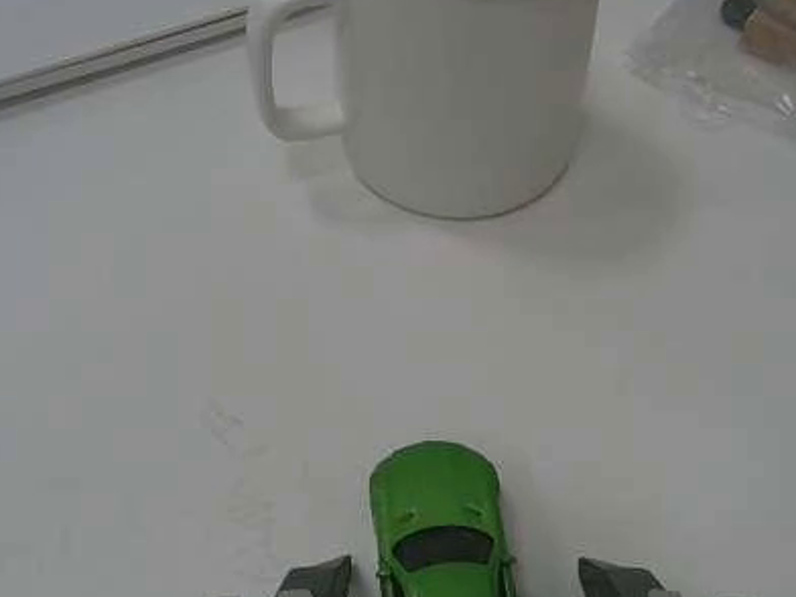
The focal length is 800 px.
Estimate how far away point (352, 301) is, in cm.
27.6
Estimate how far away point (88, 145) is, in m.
0.308
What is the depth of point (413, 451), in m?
0.232
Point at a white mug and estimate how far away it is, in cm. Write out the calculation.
Position in the image: (463, 57)
Opposite edges: (250, 64), (589, 64)
Span in pixels = 589 - 250 = 339 px
Physical span ~ 11.1 cm
Distance from the camera = focal length * physical span / span in pixels = 800 * 11.1 / 339 = 26.2 cm
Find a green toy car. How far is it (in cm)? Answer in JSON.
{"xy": [443, 549], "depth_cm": 21.1}
